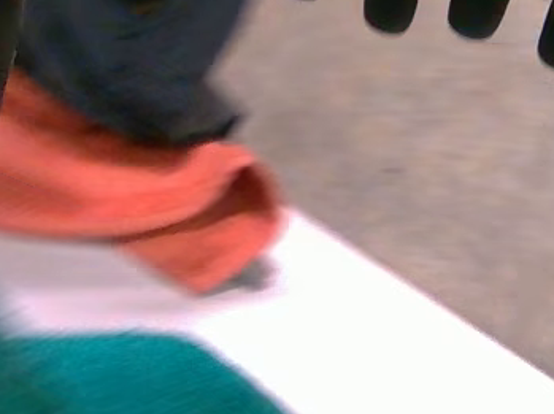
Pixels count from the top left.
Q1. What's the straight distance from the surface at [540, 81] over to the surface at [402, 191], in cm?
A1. 17.6 centimeters or so.

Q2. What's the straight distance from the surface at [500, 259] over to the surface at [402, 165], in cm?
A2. 14.6 centimeters or so.

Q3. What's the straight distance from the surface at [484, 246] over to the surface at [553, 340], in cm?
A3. 11.0 centimeters or so.

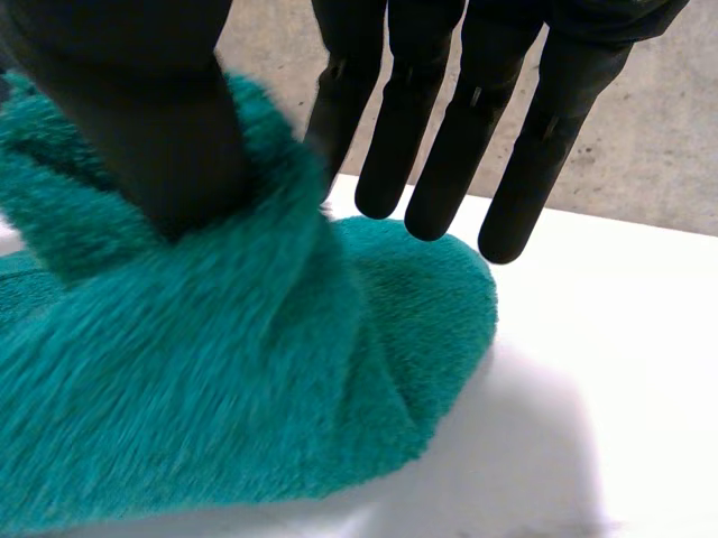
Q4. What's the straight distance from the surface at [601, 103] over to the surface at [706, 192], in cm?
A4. 15.0 centimeters or so.

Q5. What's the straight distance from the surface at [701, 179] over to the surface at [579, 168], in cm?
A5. 12.4 centimeters or so.

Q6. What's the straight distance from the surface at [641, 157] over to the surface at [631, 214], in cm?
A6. 6.7 centimeters or so.

